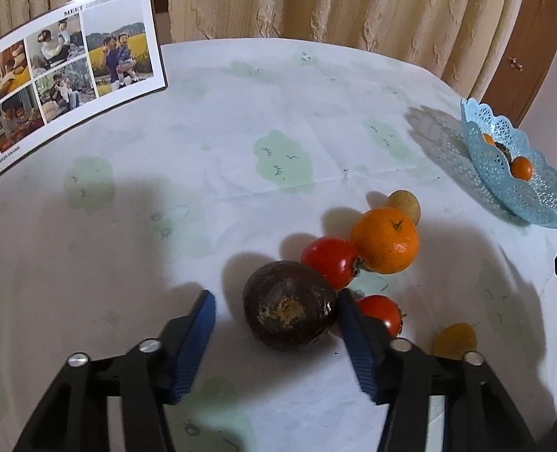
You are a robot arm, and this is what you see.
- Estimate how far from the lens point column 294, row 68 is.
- ~31.6 centimetres
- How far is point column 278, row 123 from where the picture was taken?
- ~22.4 centimetres
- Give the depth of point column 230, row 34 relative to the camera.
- ~47.2 centimetres
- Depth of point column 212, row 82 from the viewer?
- ~26.3 centimetres
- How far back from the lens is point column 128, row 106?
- ~22.5 centimetres
